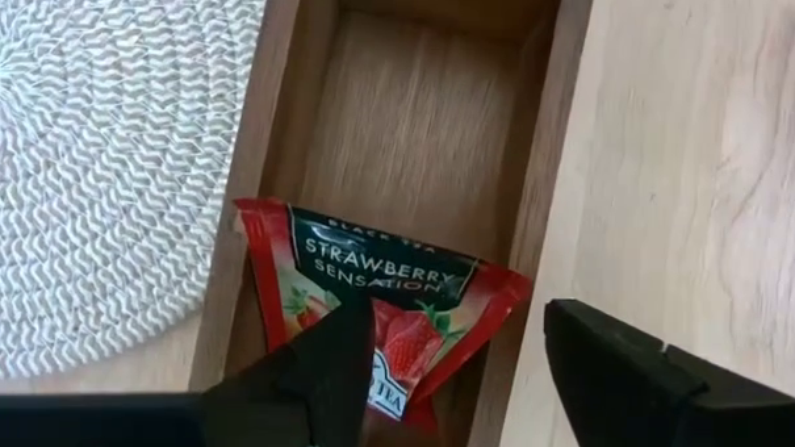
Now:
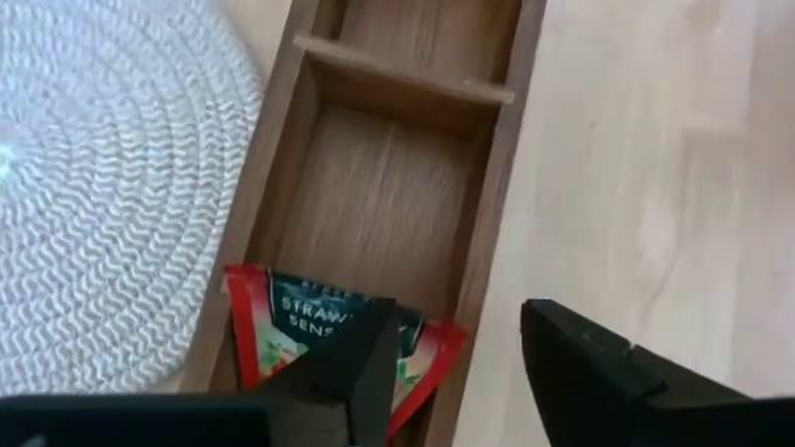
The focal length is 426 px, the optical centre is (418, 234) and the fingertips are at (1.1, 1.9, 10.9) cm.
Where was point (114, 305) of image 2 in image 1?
[132, 235]
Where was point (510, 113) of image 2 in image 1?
[575, 3]
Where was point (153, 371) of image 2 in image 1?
[179, 304]
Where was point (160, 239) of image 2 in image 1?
[173, 161]
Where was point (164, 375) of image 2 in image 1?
[191, 308]
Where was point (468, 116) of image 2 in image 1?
[514, 14]
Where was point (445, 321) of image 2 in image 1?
[497, 265]
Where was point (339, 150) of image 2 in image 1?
[363, 66]
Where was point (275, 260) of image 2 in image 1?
[296, 196]
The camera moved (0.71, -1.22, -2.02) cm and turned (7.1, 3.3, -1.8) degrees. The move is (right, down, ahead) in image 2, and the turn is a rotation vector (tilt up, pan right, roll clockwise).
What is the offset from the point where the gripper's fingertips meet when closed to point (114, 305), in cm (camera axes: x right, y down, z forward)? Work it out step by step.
In image 1: (132, 235)
Lens distortion: small
With the camera's turn undone = (132, 235) rotated by (-7.1, -3.3, 1.8) degrees = (92, 279)
Disparity in y = 279 - 305 = -26 px
Pixels from centre = 279 - 234 = 45 px
Depth = (focal length · move down - pixels from centre · move ahead) / disparity = (426 · (-1.22) - 45 · (-2.02)) / (-26) = (-519.72 - (-90.9)) / (-26) = -428.82 / (-26) = 16.5 cm
Right of the camera = (x - centre x) · depth / focal length = (114 - 418) · 16.5 / 426 = -11.8 cm
Down from the camera = (y - centre y) · depth / focal length = (305 - 234) · 16.5 / 426 = 2.8 cm
From the fingertips = (right, down, depth) - fingertips = (-11.8, 2.8, 16.5) - (1.1, 1.9, 10.9) = (-12.9, 0.9, 5.6) cm
Between the fingers? no
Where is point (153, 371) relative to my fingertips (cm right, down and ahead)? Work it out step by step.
In image 1: (179, 304)
Lens distortion: small
With the camera's turn undone = (179, 304) rotated by (-7.1, -3.3, 1.8) degrees = (135, 355)
Disparity in x = 135 - 153 = -18 px
Pixels from centre = 135 - 418 = -283 px
Depth = (focal length · move right - pixels from centre · move ahead) / disparity = (426 · 0.71 - (-283) · (-2.02)) / (-18) = (302.46 - 571.66) / (-18) = -269.2 / (-18) = 15.0 cm
Right of the camera ≈ -9.5 cm
Down from the camera ≈ 4.9 cm
From the fingertips = (right, down, depth) - fingertips = (-9.5, 4.9, 15.0) - (1.1, 1.9, 10.9) = (-10.6, 3.0, 4.1) cm
Between the fingers? no
